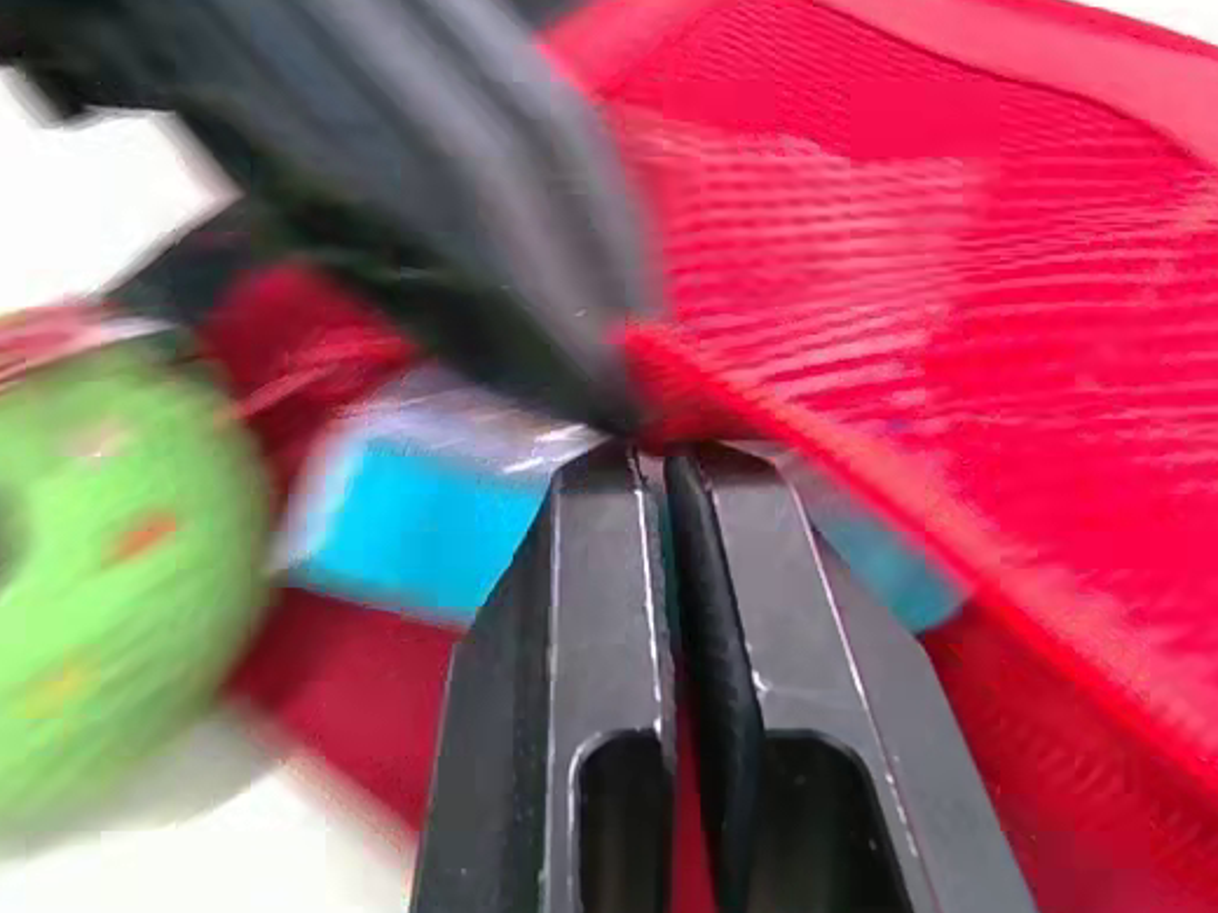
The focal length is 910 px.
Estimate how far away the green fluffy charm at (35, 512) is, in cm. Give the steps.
Real size ≈ 6.8 cm
Endpoints: (35, 314), (35, 820)
Size in the image = 820 − 314 = 506 px
Distance = focal length × real size / size in the image = 910 × 6.8 / 506 = 12.2 cm
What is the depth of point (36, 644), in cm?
10.7
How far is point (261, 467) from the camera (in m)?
0.128
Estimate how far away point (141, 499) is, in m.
0.115
